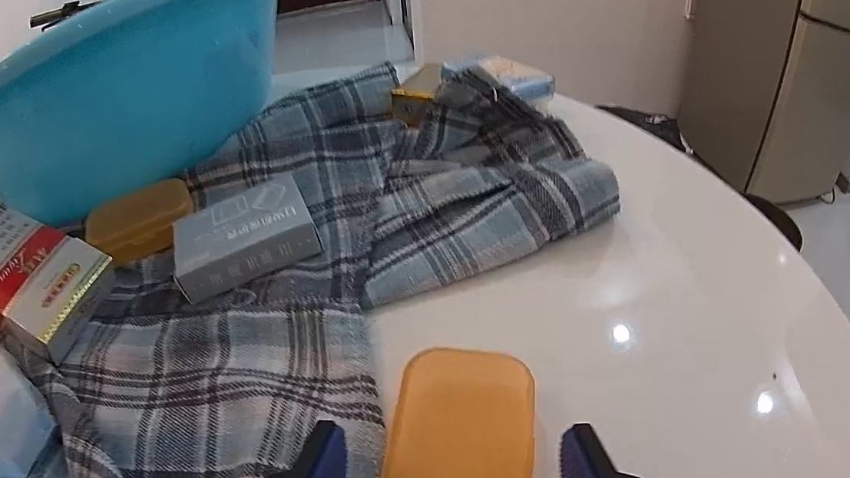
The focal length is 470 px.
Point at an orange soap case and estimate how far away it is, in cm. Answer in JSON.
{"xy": [462, 450], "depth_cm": 11.9}
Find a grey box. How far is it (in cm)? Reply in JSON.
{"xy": [247, 239], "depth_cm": 17.7}
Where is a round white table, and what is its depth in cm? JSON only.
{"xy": [719, 335], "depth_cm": 16.2}
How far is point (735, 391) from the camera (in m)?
0.146
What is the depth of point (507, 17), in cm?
123.4
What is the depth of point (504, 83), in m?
0.219
